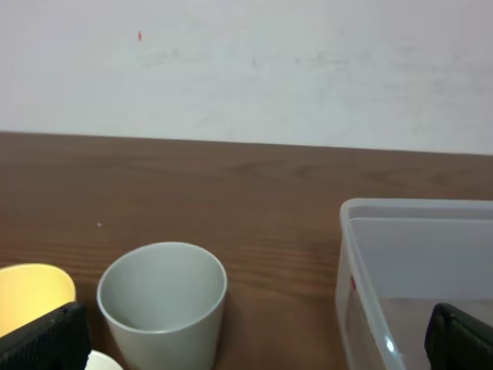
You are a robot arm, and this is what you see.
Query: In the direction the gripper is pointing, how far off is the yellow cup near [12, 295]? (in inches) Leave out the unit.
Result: 4.2
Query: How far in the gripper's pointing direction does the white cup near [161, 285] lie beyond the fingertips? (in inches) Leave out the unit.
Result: 5.4
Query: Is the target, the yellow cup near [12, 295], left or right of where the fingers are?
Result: left
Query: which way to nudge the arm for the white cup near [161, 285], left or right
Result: left
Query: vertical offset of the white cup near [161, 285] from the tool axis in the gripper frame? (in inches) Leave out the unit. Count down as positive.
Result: 4.0
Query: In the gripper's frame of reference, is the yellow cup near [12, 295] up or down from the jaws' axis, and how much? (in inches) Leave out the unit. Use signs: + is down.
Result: 3.4
